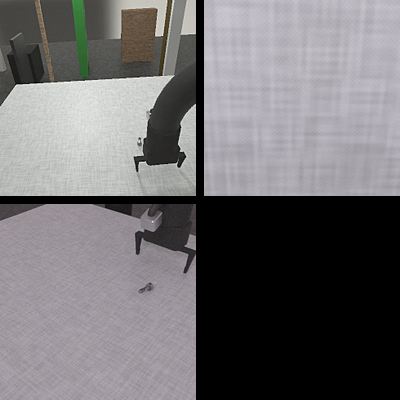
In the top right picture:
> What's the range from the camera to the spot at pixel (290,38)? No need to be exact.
about 114 mm
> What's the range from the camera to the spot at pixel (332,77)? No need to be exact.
about 120 mm
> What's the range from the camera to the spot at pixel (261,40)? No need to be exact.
about 113 mm
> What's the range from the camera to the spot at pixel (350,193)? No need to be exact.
about 138 mm
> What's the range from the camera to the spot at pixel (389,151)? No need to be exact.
about 132 mm
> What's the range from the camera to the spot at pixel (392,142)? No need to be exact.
about 131 mm
